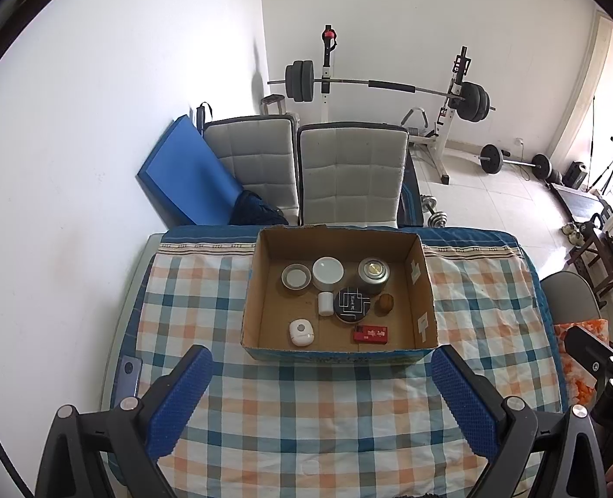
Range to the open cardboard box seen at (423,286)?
47.0 cm
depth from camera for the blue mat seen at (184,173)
77.6 cm
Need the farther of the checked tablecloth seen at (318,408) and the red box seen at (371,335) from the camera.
The red box
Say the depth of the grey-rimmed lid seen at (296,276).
55.2 cm
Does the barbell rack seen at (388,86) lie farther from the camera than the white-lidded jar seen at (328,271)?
Yes
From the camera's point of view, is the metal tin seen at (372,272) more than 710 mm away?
No
